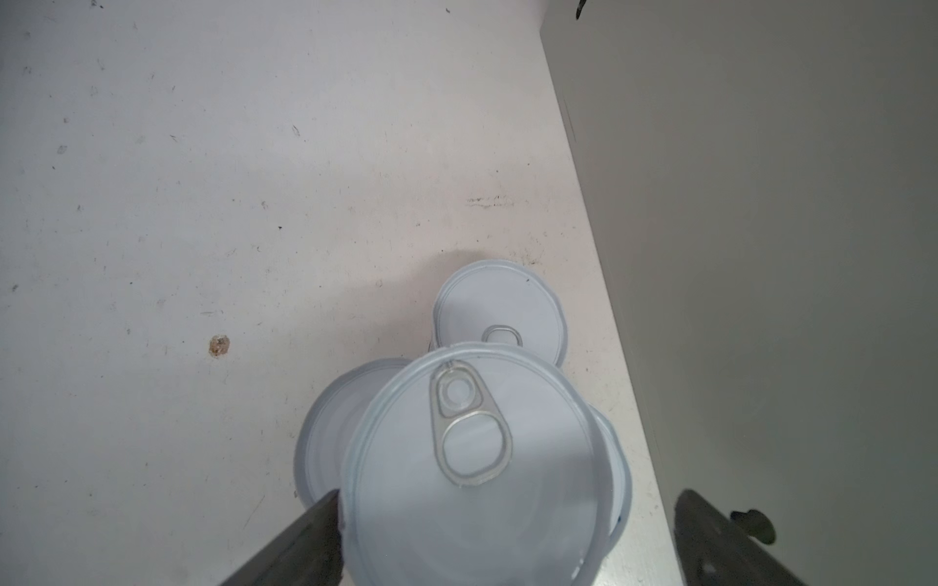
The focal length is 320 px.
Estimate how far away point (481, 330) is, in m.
0.172
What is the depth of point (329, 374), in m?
0.201
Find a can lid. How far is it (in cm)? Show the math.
Location: (496, 303)
Opposite edges: (436, 298), (564, 318)
Apparent size = √((564 - 436)² + (318 - 298)²) = 130 px
Physical size ≈ 7.1 cm
Distance = focal length · physical size / apparent size = 320 · 7.1 / 130 = 17.5 cm
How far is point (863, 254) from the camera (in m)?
0.120
